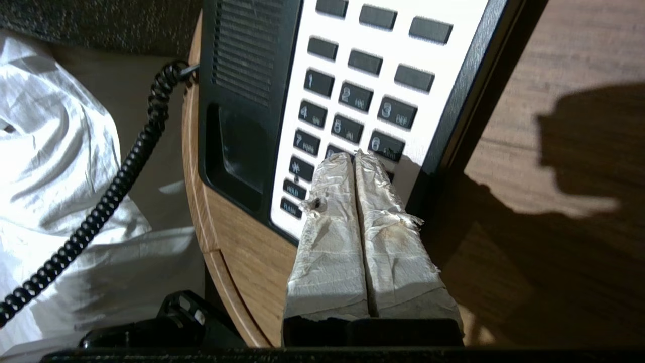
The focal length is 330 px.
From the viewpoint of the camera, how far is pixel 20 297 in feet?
0.788

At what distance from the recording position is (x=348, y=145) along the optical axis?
0.140 metres
